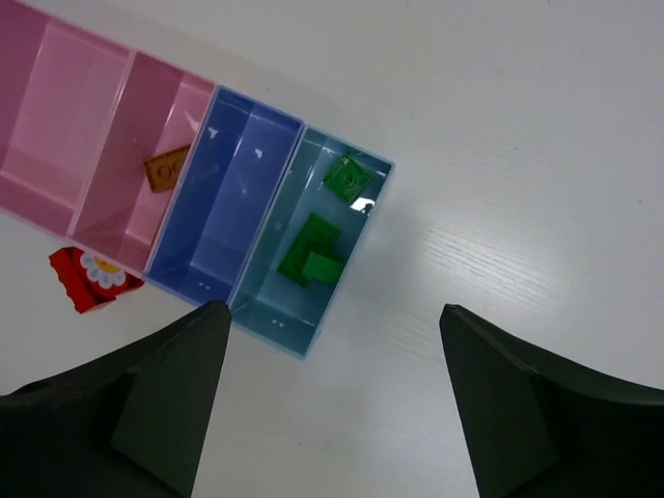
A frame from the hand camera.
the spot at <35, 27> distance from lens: 15 in
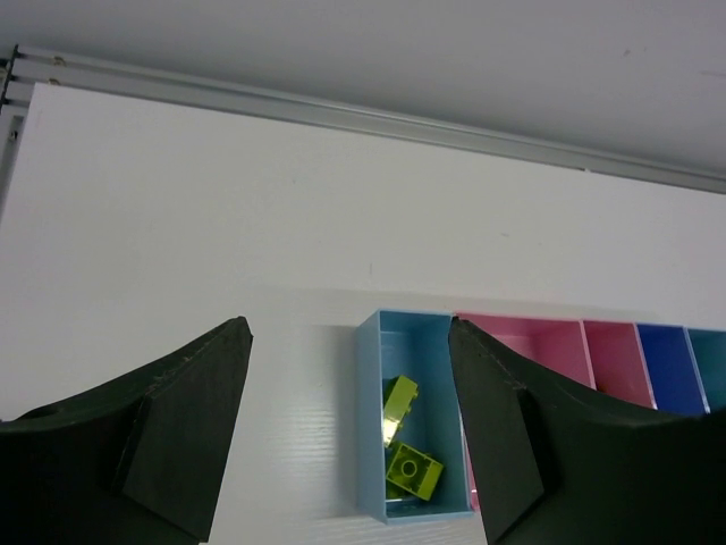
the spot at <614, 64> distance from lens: 22 in
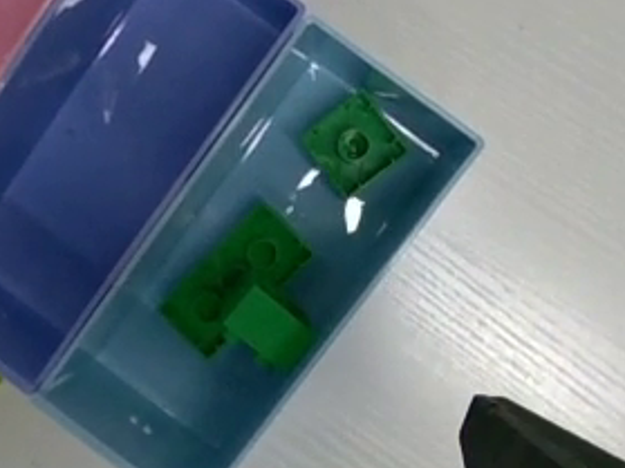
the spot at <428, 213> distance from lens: 12 in
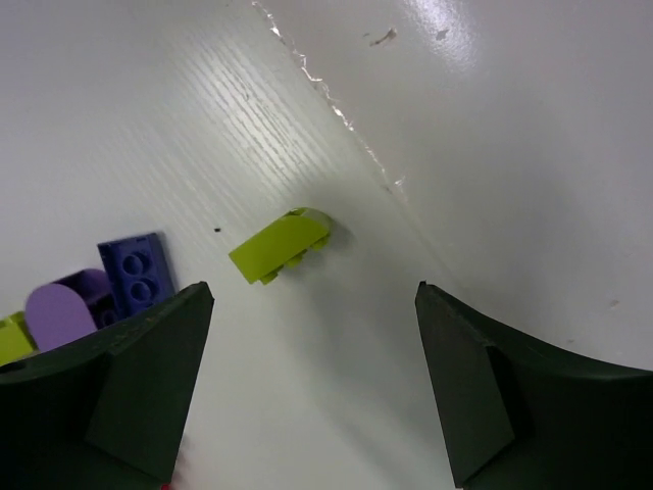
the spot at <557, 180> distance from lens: 8 in
